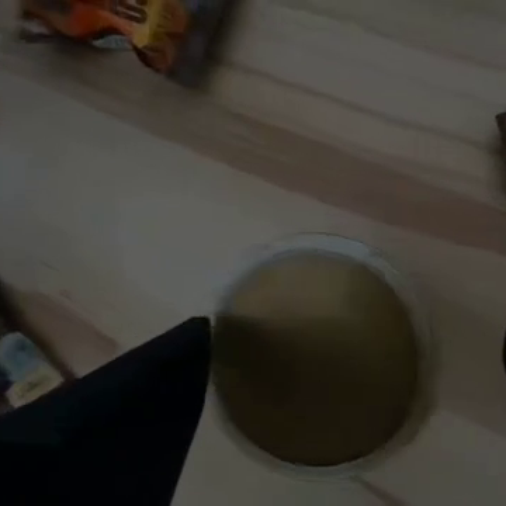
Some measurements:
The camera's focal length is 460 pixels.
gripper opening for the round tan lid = 4.5 cm
